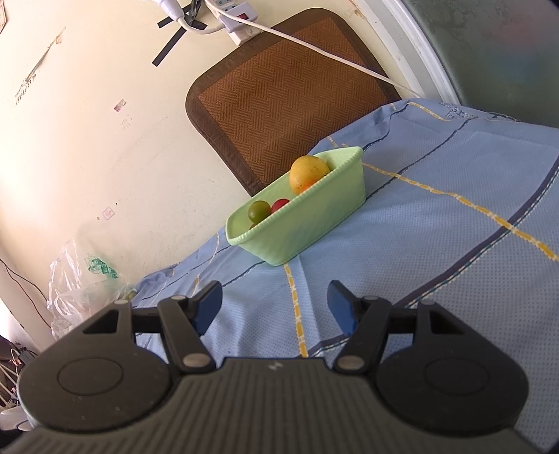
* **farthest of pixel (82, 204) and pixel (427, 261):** pixel (82, 204)
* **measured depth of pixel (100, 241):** 0.574 m
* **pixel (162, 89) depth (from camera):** 0.455 m
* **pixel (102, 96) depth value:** 0.445 m
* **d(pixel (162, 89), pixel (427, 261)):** 0.546 m
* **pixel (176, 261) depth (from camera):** 0.599 m
